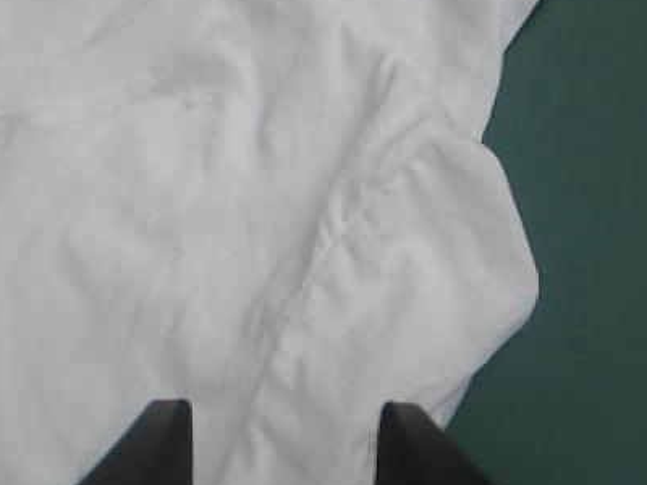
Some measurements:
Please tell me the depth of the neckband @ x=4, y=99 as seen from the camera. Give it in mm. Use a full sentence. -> Along the camera's viewing axis, the neckband @ x=4, y=99 is 303 millimetres out.
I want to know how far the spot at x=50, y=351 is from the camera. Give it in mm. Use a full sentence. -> The spot at x=50, y=351 lies at roughly 277 millimetres from the camera.
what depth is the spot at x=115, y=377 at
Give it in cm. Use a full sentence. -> Looking through the camera, the spot at x=115, y=377 is about 27.3 centimetres away.
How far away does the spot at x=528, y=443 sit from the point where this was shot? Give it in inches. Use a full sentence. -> From where the picture was taken, the spot at x=528, y=443 is about 10.3 inches away.
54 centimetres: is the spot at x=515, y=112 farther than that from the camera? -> No.
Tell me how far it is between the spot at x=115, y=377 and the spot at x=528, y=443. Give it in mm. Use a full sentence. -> In the real scene, the spot at x=115, y=377 and the spot at x=528, y=443 are separated by 139 millimetres, point to point.
